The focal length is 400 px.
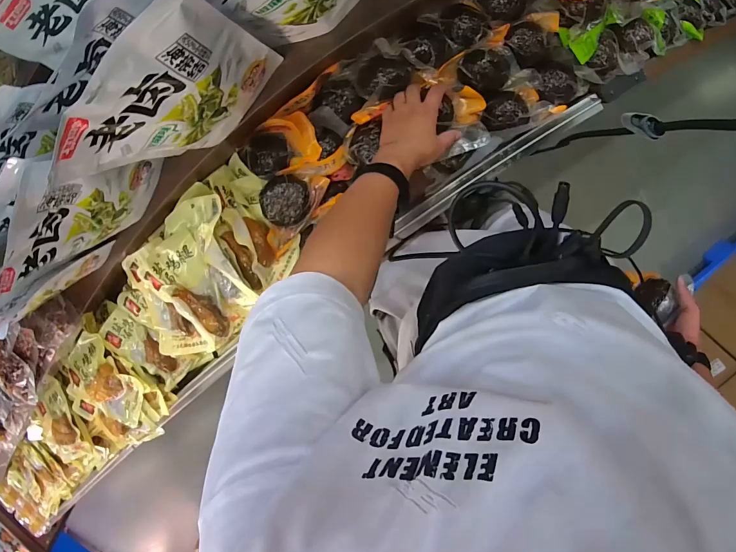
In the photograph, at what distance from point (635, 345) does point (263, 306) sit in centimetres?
28.4

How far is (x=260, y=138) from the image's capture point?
61.3 cm

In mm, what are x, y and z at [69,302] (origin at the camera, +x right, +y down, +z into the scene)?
(-572, 36, 591)

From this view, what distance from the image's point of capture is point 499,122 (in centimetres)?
56.5

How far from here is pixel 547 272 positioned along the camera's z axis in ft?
1.022

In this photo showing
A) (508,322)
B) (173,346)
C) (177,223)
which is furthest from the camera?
(173,346)

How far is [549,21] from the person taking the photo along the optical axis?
484mm

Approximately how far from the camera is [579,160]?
1.333 meters

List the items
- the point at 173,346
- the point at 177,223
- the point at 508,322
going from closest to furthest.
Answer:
the point at 508,322 < the point at 177,223 < the point at 173,346

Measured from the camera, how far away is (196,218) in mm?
572

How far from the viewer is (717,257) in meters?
1.129

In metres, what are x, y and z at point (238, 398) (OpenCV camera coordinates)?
(-0.090, 0.081, 0.250)

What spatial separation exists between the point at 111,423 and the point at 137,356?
19.8cm

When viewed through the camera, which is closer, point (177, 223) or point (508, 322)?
point (508, 322)

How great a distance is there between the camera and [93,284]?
0.582 m

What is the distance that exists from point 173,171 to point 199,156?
0.153ft

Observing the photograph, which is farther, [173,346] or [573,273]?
[173,346]

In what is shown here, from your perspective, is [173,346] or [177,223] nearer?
[177,223]

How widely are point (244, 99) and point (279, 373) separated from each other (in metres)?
0.346

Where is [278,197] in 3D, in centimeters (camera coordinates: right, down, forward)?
(-13.7, -12.0, 58.5)

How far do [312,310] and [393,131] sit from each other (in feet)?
1.069

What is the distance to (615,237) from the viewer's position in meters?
1.335

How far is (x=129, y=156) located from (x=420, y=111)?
0.380m
